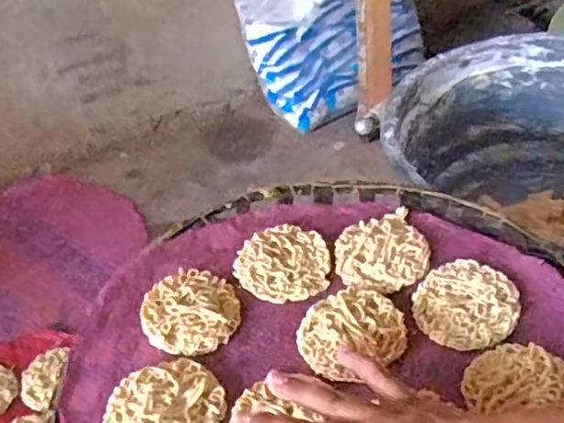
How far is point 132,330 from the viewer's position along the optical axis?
0.475 meters

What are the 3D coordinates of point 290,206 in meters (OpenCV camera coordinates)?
(0.008, -0.005, 0.563)

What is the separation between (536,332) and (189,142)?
713 mm

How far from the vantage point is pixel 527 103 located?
0.868 metres

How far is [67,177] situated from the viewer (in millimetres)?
987

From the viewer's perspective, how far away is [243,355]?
460mm

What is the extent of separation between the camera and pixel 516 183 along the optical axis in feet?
2.959

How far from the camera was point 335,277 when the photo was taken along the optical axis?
19.70 inches

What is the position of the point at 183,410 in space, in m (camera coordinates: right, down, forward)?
(-0.065, 0.132, 0.415)

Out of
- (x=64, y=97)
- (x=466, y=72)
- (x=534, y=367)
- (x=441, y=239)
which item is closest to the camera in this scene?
(x=534, y=367)

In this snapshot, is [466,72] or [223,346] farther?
[466,72]

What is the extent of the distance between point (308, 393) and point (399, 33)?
2.492 ft

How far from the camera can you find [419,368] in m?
0.429

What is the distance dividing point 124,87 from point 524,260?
0.712 metres

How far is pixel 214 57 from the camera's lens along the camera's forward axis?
1.046 metres

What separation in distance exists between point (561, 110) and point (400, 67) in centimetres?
27.1

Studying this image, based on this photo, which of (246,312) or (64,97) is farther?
(64,97)

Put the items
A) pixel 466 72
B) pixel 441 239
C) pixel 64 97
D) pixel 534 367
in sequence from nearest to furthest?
1. pixel 534 367
2. pixel 441 239
3. pixel 466 72
4. pixel 64 97

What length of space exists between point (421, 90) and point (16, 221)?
2.005 feet

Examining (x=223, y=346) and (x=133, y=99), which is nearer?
(x=223, y=346)

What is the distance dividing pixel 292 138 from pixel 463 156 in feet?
0.925

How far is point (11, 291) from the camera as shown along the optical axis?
2.728 feet

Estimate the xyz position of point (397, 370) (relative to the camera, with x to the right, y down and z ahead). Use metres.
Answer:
(0.079, 0.109, 0.424)
